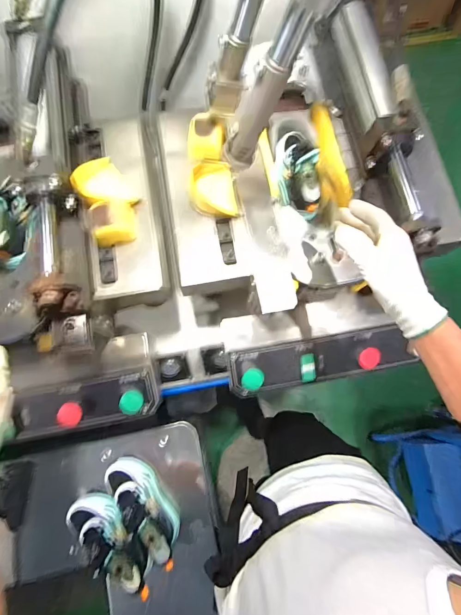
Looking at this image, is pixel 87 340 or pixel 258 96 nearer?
pixel 258 96

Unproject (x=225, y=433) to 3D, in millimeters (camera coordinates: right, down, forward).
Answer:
(-23, 549, 1408)

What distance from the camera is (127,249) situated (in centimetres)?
57.2

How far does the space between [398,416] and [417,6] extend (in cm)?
230.6

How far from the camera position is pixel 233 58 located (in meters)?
0.47

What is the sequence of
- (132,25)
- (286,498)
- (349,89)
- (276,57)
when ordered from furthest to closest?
(132,25), (349,89), (286,498), (276,57)

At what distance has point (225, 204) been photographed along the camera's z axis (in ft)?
2.11

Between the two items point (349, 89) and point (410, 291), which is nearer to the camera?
point (410, 291)

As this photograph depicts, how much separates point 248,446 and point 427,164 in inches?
46.50

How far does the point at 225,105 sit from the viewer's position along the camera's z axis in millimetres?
518

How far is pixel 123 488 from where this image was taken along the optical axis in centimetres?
65.5

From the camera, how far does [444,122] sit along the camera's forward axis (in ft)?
7.17

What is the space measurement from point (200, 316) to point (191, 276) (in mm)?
239

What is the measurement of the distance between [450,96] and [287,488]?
105.47 inches

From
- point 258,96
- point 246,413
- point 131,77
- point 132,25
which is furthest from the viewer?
point 246,413

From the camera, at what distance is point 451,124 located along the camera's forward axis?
2.17m

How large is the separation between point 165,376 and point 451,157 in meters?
2.51

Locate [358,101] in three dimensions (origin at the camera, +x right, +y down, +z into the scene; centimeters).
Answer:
(22.8, -36.6, 57.7)

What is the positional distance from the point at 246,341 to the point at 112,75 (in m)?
0.67

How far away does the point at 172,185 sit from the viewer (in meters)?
0.60

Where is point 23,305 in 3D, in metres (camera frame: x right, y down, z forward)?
(-0.336, -0.003, 0.524)

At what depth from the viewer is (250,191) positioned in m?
0.58

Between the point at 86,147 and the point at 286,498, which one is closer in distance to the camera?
the point at 286,498
